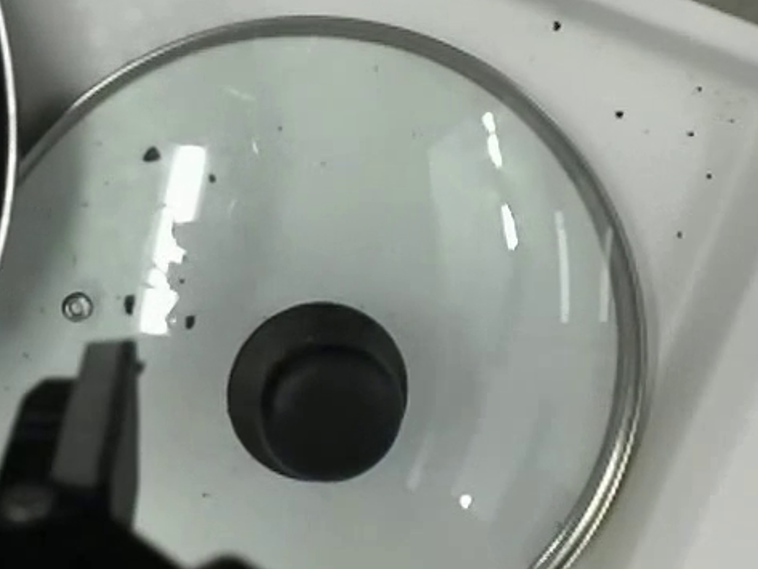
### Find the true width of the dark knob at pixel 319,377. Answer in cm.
6.2 cm.

